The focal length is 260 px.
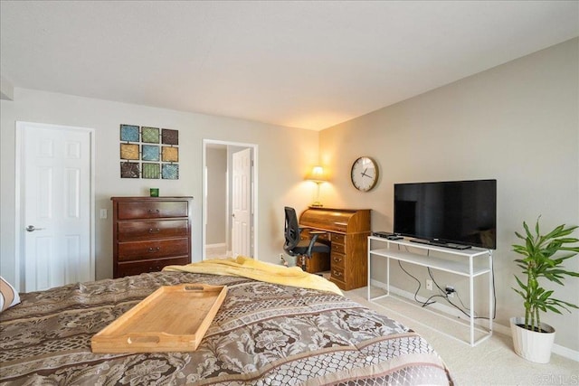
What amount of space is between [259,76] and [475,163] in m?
2.40

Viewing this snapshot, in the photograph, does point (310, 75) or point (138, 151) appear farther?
point (138, 151)

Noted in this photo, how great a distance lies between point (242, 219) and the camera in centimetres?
483

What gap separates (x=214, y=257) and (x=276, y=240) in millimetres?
1771

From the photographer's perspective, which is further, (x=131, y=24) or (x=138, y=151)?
(x=138, y=151)

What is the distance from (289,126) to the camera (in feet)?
15.3

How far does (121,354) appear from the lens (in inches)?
37.8

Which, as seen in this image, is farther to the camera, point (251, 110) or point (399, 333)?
point (251, 110)

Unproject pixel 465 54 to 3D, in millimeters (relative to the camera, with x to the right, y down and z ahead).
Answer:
(1553, -1222, 2332)

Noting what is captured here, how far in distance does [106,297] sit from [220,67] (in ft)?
6.92

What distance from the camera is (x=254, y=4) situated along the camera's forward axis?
170cm

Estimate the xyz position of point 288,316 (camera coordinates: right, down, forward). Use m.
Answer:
(-0.01, 0.59, 1.26)

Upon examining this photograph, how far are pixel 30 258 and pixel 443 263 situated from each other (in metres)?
4.59

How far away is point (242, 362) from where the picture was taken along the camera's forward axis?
92 cm

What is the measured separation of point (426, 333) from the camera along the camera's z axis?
2523 mm

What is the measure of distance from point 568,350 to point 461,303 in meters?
0.80

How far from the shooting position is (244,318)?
1224 mm

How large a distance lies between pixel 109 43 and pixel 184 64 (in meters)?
0.58

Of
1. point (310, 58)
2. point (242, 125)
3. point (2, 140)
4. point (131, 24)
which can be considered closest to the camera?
point (131, 24)

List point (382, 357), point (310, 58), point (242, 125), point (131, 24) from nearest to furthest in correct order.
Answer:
point (382, 357) → point (131, 24) → point (310, 58) → point (242, 125)

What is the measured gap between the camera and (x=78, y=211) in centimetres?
333

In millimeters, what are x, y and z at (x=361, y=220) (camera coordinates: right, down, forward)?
(1019, 385, 3744)

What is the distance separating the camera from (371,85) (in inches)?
117
